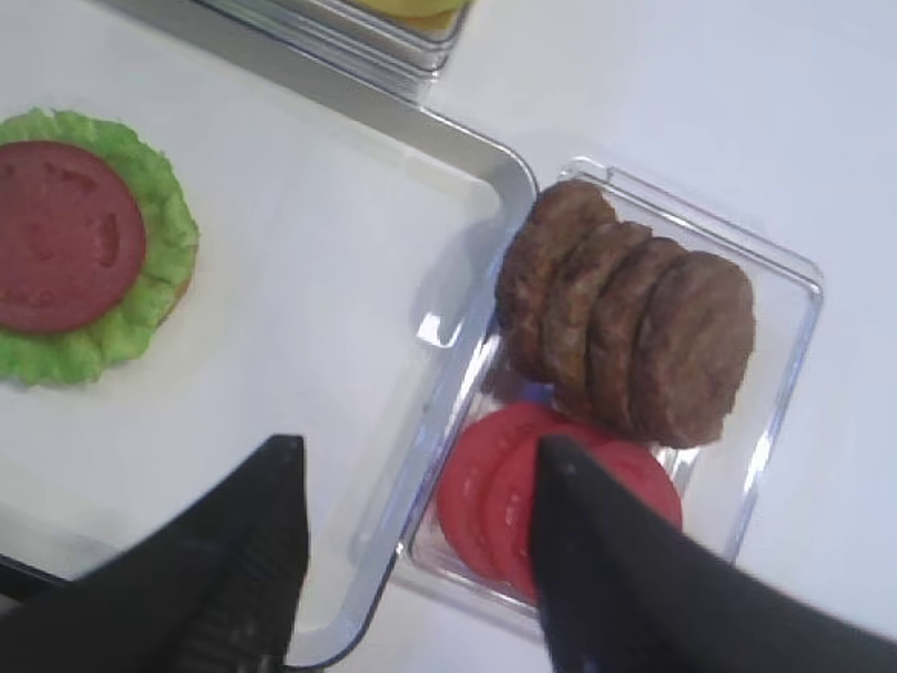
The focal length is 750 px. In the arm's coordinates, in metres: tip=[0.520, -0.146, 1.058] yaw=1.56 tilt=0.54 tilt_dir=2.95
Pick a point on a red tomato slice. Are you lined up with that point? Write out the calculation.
Red tomato slice: at (483, 445)
Spot straight below the gripper: (367, 464)
Error right in the image ≈ 0.047 m
Error up in the image ≈ 0.010 m
Image right, in the arm's axes = (cos(yaw), sin(yaw)) = (cos(1.56), sin(1.56)) = (0.011, 1.000)
Image up, in the arm's axes = (-sin(yaw), cos(yaw)) = (-1.000, 0.011)
Move = error right × image right + error up × image up = 0.047 × (0.011, 1.000) + 0.010 × (-1.000, 0.011) = (-0.009, 0.047) m
Goal = tip + move = (0.520, -0.146) + (-0.009, 0.047) = (0.511, -0.099) m
Length of the move = √((-0.009)² + 0.047²) = 0.048 m
Lined up (within 0.02 m)? 0.048 ≥ 0.02, so no
